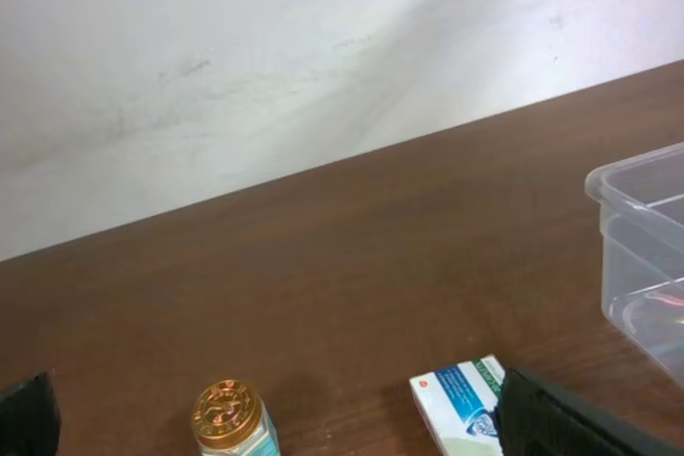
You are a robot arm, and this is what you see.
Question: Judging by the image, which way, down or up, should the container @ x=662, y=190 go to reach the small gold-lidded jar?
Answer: down

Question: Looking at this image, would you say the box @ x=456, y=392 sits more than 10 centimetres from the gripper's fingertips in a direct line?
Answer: yes

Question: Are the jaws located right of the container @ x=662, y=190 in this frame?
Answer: no

